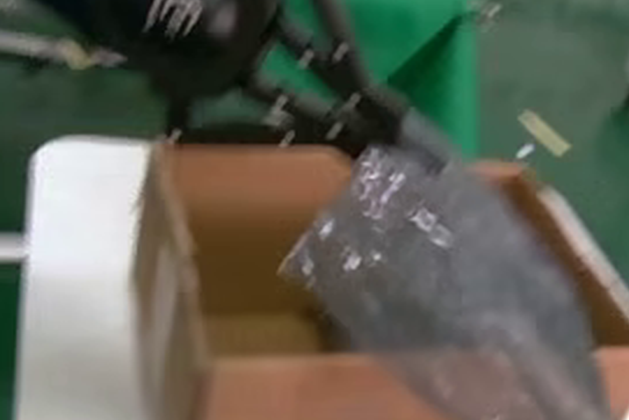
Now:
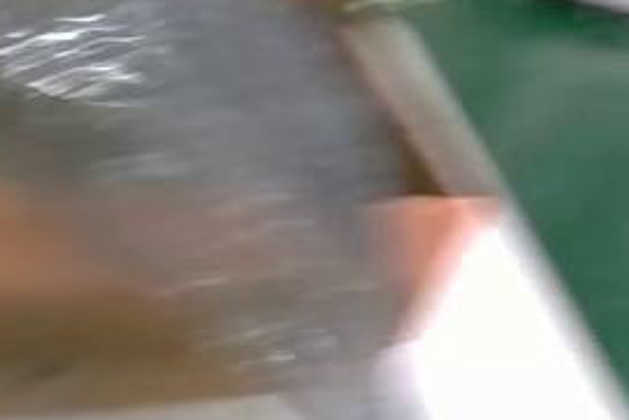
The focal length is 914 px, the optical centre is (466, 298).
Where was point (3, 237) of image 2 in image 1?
[304, 398]
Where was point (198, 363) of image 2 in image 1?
out of view
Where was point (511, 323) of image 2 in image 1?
out of view
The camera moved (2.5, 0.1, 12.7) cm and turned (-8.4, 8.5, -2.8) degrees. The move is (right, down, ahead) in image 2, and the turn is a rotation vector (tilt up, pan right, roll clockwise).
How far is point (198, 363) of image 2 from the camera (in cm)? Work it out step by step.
In image 1: out of view, so can't triangulate
Depth by eye ≈ 50.5 cm
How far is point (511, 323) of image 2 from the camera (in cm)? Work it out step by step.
In image 1: out of view, so can't triangulate
Depth by eye ≈ 71.4 cm
